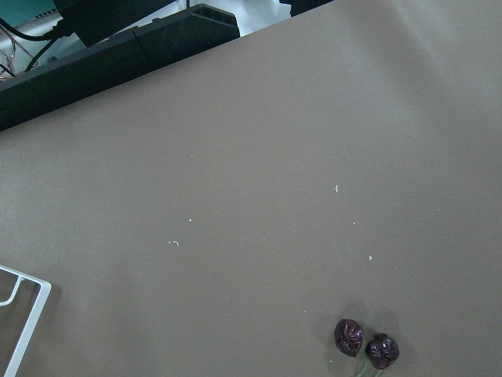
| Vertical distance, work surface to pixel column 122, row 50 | 40 mm |
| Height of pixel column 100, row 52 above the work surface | 48 mm |
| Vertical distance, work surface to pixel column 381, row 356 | 22 mm |
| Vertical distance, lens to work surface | 347 mm |
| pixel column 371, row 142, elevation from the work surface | 0 mm |
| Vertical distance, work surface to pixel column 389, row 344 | 21 mm |
